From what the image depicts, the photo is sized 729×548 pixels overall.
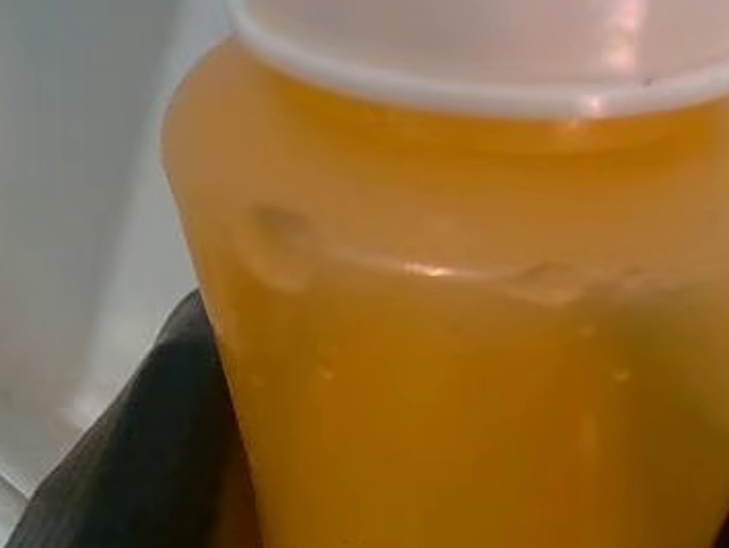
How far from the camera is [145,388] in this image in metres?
0.066

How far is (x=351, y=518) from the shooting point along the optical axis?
0.064 metres

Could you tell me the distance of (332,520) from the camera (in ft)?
0.215

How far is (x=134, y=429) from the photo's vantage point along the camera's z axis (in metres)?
0.063

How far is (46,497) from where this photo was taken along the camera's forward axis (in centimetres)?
6.3

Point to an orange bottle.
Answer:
(505, 402)

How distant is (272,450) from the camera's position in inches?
2.61

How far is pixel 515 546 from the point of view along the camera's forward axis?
0.202 feet

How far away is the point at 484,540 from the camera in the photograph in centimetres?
6.2

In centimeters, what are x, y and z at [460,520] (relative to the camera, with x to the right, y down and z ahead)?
(0.7, 1.8, 6.1)
